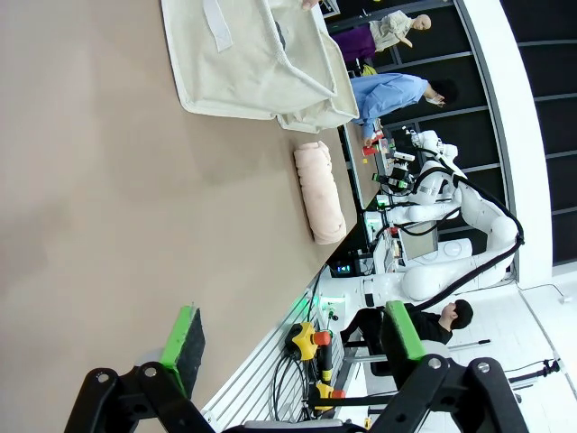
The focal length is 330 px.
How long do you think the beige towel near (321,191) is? About 21.6 cm.
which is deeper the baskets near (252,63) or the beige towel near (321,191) The beige towel.
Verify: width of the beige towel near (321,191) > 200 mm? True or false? False.
